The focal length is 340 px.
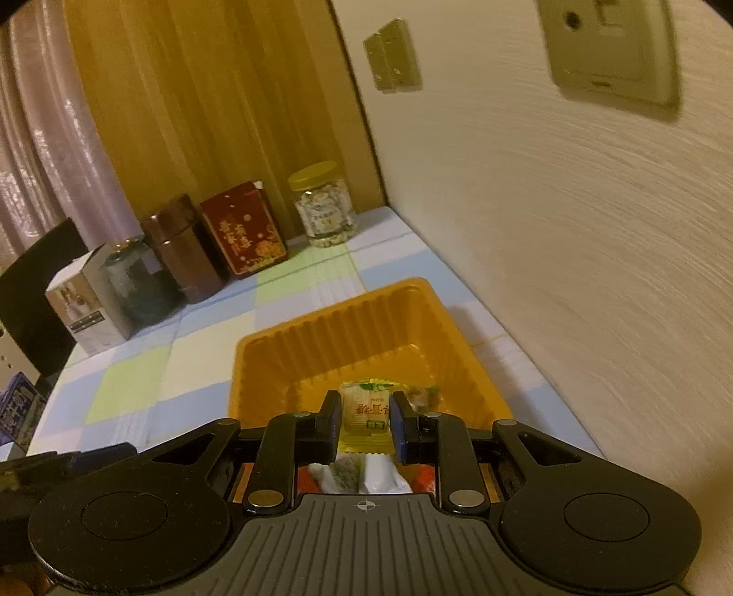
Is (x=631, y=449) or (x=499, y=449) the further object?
(x=631, y=449)

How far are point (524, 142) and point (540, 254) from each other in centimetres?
8.7

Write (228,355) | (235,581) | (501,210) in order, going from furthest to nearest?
(228,355) → (501,210) → (235,581)

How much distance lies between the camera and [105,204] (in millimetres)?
548

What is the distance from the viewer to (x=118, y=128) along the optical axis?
0.459 meters

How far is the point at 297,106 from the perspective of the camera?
54.2cm

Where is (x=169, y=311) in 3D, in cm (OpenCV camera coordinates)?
(-38.8, -1.3, 60.5)

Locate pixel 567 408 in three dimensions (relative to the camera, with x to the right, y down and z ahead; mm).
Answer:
(180, 80, 258)

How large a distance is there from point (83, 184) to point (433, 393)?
0.812 m

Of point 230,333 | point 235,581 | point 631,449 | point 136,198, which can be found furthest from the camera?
point 136,198

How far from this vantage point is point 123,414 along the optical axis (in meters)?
0.416

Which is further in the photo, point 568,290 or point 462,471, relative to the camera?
point 568,290

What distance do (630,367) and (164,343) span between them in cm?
63.9

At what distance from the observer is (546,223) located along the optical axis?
21.6cm

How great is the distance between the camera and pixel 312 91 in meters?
0.532

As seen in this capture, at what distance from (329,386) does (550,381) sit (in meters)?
0.223

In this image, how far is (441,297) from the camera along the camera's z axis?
1.399 ft

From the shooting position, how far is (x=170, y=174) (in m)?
0.547

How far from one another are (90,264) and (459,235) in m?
0.652

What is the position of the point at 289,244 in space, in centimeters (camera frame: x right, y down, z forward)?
(-15.1, -14.8, 67.0)

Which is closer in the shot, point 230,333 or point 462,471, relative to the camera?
point 462,471

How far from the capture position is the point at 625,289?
15.6cm

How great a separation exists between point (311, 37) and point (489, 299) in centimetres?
55.4
